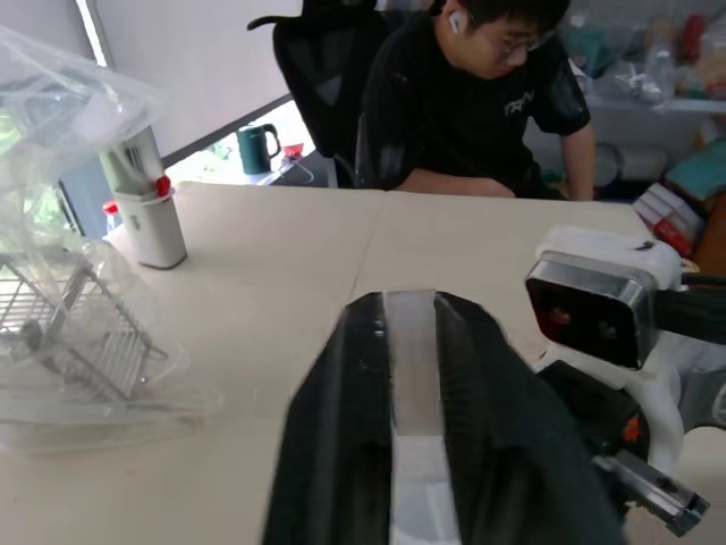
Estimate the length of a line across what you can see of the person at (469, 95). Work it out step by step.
True span ~ 48.0 cm
Edge pixels: (364, 91), (584, 101)
Span in the image = sqrt((584 - 364)**2 + (101 - 91)**2) = 220 px
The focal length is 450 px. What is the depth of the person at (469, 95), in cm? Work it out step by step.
Distance = focal length * true span / span in the image = 450 * 48.0 / 220 = 98.2 cm
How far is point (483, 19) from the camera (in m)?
0.768
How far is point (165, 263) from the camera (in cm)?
54.8
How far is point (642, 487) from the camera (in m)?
0.146
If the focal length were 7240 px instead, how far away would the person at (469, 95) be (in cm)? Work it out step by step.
Distance = focal length * true span / span in the image = 7240 * 48.0 / 220 = 1579.6 cm
